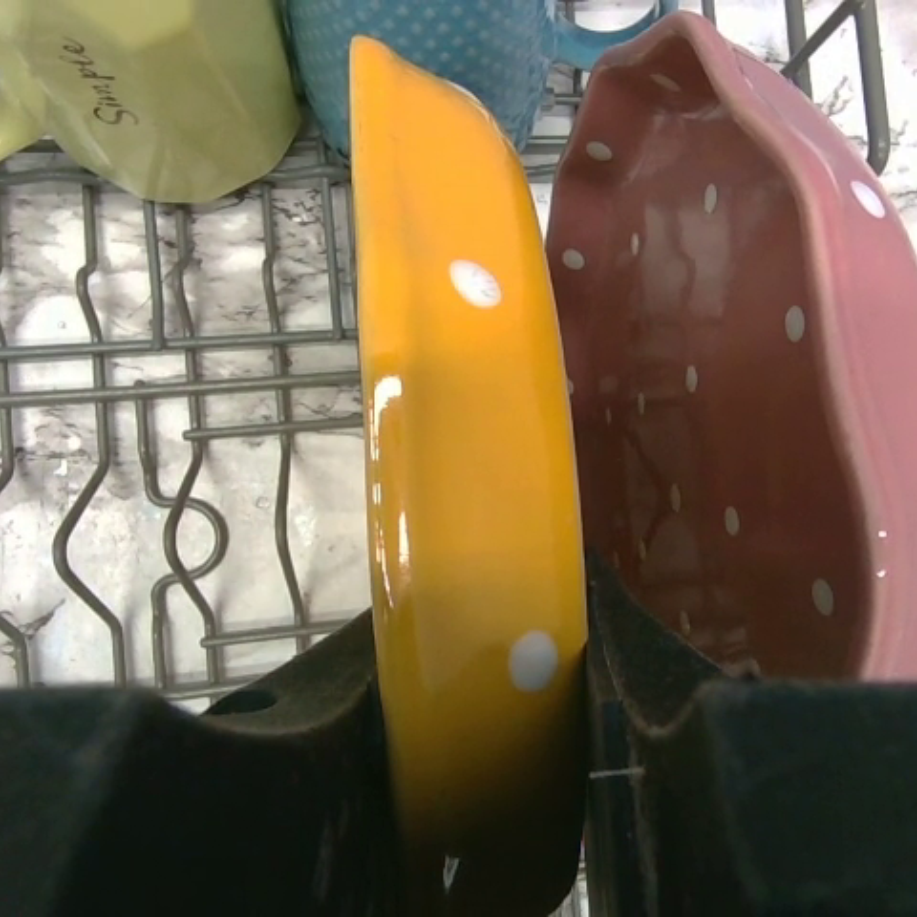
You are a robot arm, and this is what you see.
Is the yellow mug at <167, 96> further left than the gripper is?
yes
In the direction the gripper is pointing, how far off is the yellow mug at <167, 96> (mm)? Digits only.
118
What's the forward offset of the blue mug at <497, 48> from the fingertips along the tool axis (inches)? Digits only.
5.4
